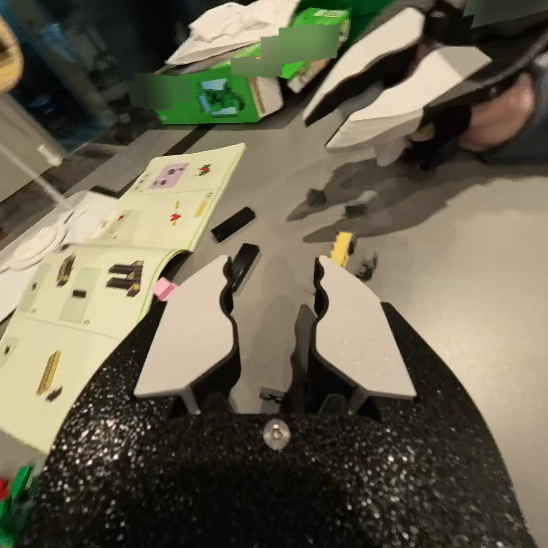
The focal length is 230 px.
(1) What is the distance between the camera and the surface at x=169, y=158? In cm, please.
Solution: approx. 38.8 cm
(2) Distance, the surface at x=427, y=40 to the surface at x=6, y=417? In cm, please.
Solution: approx. 43.2 cm
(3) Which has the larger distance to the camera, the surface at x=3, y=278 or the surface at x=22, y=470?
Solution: the surface at x=3, y=278
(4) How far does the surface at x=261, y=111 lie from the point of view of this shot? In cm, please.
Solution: approx. 36.4 cm
